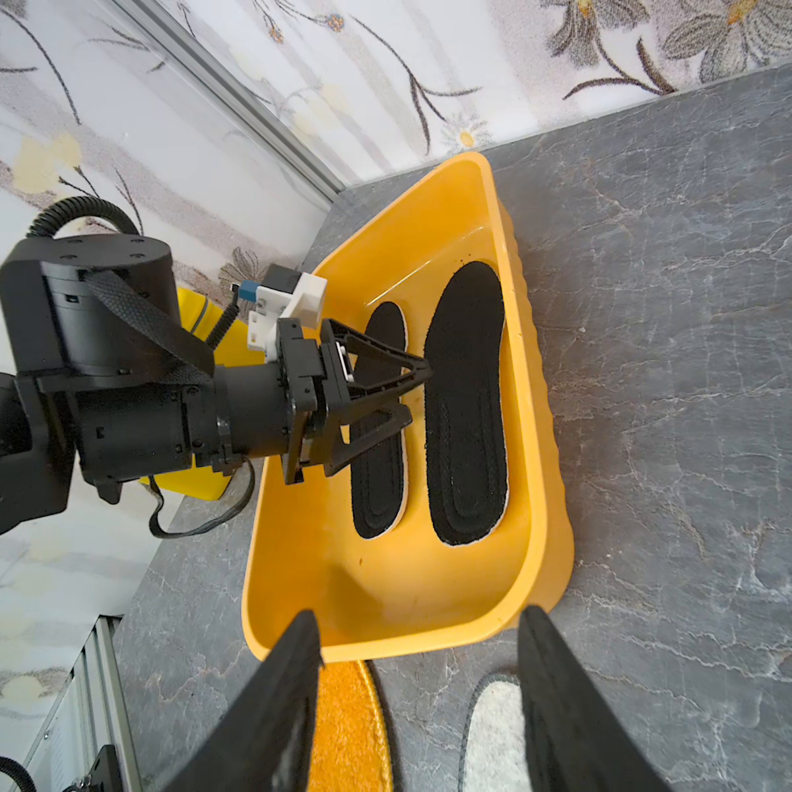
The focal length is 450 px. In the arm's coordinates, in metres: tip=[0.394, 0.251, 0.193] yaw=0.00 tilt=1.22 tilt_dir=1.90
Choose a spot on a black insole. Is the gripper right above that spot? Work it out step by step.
Black insole: at (464, 331)
Spot straight below the gripper: (669, 694)
Gap right in the picture ≈ -0.077 m
Gap up in the picture ≈ 0.237 m
Picture right, in the arm's axes = (cos(yaw), sin(yaw)) = (cos(0.00), sin(0.00)) = (1.000, 0.000)
Picture up, in the arm's axes = (-sin(yaw), cos(yaw)) = (0.000, 1.000)
Move = gap right × picture right + gap up × picture up = -0.077 × (1.000, 0.000) + 0.237 × (0.000, 1.000) = (-0.077, 0.237) m
Goal = tip + move = (0.394, 0.251) + (-0.077, 0.237) = (0.317, 0.488) m
Distance to move = √((-0.077)² + 0.237²) = 0.249 m
Lined up (within 0.02 m)? 0.249 ≥ 0.02, so no
